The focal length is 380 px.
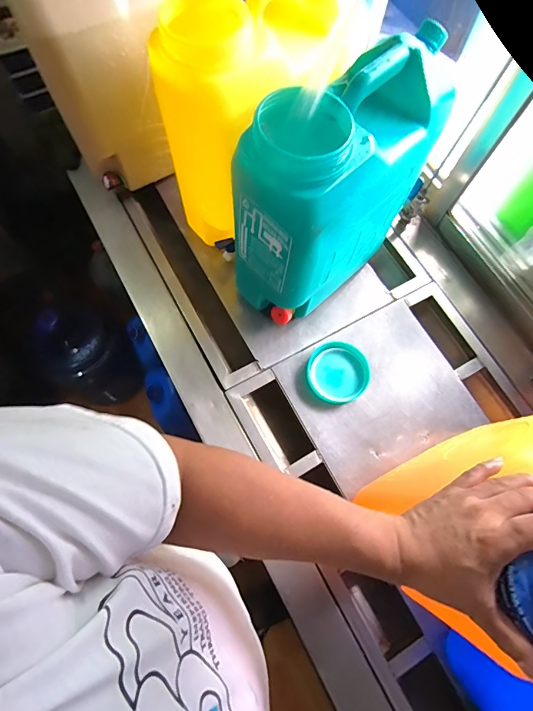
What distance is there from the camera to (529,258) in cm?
80.2

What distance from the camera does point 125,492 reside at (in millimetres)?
238

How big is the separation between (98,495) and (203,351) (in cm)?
60.6

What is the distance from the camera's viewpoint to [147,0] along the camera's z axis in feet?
2.015

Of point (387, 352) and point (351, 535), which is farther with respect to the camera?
point (387, 352)

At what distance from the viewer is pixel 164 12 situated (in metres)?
0.515

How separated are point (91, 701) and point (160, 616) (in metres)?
0.073

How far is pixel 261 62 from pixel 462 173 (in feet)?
1.729

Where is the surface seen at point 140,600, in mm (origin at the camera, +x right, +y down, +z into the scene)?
(-79, 152, 239)

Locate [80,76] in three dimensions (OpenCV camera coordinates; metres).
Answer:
(-0.322, -0.484, 0.666)

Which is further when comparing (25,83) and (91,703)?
(25,83)

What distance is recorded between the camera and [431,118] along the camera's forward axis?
1.763 feet

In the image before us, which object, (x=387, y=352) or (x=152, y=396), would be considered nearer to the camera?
(x=387, y=352)

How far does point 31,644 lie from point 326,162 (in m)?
0.472

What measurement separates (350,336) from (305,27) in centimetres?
53.3

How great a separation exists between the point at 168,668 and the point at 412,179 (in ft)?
2.235

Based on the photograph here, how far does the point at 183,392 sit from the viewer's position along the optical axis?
0.798 meters

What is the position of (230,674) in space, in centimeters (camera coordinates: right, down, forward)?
(-2.9, 26.3, 31.6)

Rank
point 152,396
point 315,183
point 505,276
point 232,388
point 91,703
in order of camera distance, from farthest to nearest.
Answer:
point 152,396
point 505,276
point 232,388
point 315,183
point 91,703

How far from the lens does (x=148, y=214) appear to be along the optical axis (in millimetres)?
1010

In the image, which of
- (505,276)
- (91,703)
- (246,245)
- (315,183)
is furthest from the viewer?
(505,276)

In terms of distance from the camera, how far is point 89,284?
4.351ft

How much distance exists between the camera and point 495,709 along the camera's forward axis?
0.601 m
